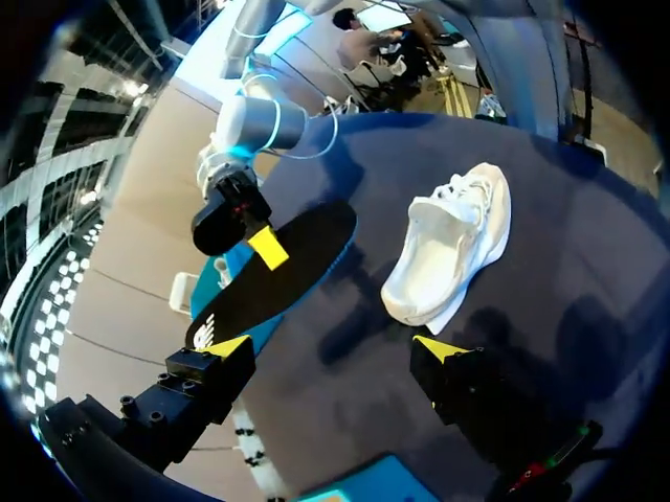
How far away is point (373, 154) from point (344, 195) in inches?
5.54

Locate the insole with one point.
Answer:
(277,277)

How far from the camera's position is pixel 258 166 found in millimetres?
2105

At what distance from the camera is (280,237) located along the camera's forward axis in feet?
0.74

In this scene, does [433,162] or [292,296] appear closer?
[292,296]

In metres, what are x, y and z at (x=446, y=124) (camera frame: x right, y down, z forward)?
(0.272, -0.315, 0.412)

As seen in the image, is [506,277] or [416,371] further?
[506,277]

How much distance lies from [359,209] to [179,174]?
7.526 feet

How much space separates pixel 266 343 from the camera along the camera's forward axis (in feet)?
1.80

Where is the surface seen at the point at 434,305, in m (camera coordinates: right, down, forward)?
(0.120, 0.059, 0.237)

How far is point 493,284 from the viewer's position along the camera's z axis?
262 mm

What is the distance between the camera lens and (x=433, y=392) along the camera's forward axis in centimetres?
7.3

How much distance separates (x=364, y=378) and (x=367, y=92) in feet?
7.95

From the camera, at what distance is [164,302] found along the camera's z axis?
1864 mm

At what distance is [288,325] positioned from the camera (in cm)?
51.5

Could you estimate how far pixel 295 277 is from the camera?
191 mm

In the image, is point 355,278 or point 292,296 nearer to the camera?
point 292,296

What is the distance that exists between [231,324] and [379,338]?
255 millimetres
